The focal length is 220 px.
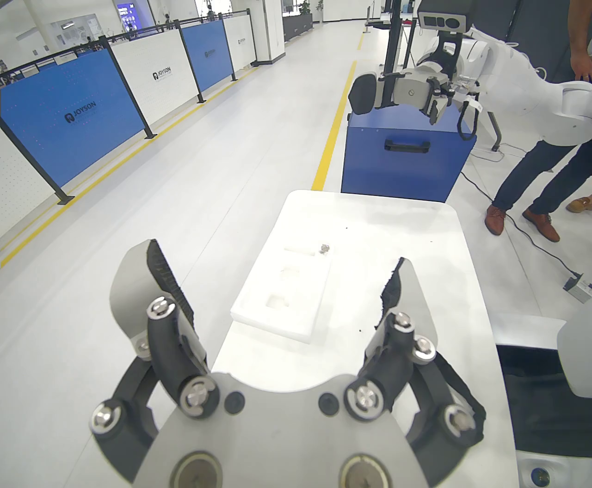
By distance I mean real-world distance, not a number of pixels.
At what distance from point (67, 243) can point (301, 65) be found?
554.9 cm

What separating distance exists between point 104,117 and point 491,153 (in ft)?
13.87

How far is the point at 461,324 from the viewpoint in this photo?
49.6 centimetres

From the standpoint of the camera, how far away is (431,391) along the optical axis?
0.219ft

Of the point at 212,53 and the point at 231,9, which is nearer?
the point at 212,53

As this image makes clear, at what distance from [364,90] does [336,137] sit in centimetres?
239.7

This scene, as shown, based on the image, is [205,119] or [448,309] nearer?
[448,309]

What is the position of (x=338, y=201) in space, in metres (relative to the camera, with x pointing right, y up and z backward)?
(0.206, 0.175, -0.832)

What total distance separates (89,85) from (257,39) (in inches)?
177.70

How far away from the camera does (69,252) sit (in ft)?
5.51

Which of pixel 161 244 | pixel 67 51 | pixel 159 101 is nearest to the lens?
pixel 161 244

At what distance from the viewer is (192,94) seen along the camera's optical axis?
12.095ft

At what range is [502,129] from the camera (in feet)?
7.85

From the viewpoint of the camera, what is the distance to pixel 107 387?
3.309ft

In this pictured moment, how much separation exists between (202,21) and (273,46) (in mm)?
2227

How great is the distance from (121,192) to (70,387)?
5.931 feet

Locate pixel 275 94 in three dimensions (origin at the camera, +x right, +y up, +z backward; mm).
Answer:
(-131, 2644, -3712)

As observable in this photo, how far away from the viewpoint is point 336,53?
5.37 m

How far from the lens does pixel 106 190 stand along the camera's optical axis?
7.347 feet

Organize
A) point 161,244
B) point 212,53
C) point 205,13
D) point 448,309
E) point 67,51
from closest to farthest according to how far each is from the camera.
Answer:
point 448,309 < point 161,244 < point 67,51 < point 212,53 < point 205,13

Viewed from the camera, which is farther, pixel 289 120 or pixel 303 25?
pixel 303 25

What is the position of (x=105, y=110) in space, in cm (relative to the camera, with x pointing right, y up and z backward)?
(-207.4, 161.0, -242.4)

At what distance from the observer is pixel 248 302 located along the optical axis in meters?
0.54
